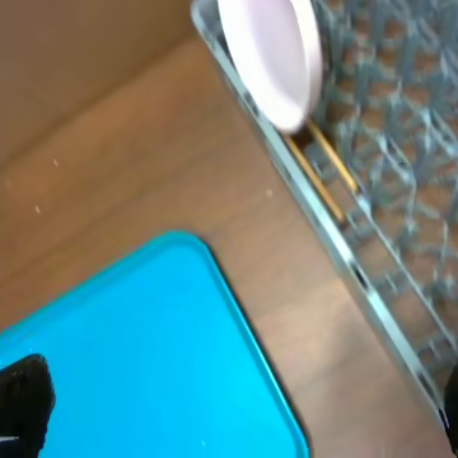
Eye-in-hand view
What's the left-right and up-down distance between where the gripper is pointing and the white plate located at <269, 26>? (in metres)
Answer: 0.019 m right, then 0.083 m up
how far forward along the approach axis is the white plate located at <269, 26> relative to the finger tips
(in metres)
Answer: 0.371 m
